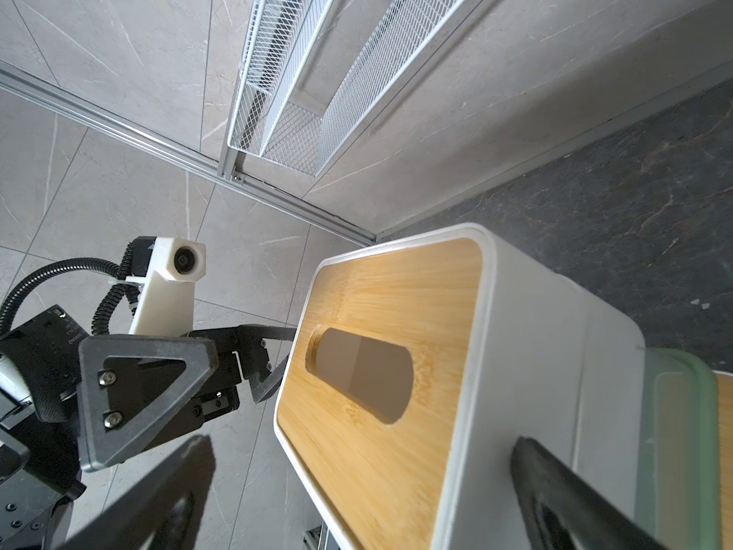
Tell me the distance from the viewpoint to the spot at (303, 519). Answer in cm. -> roughly 74.2 centimeters
From the camera's point of view, is the spot at (682, 145) more than 60 centimeters away? -> no
Is the spot at (140, 414) or is the spot at (596, 235) the farther one from the camera? -> the spot at (596, 235)
What's the spatial distance between the spot at (140, 414) and the spot at (188, 222)? Answer in cm. -> roughly 64.0 centimeters
Between the spot at (596, 235) and the spot at (682, 145), how far is it? Answer in cm. -> roughly 10.9 centimeters
